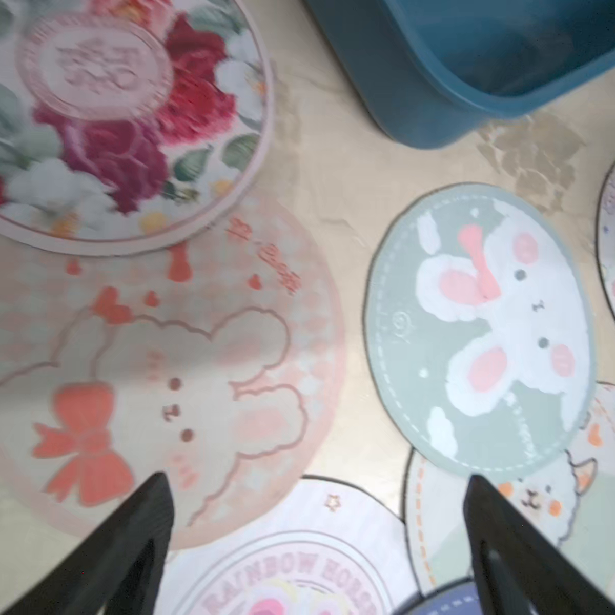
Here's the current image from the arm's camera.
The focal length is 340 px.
Rotating the image by a half turn, which half holds the alpaca coaster seen at (576, 498), right or left?
left

Should an alarm that triggers when the red bow seen at (98, 468) is left of the gripper in the camera view stay silent?
no

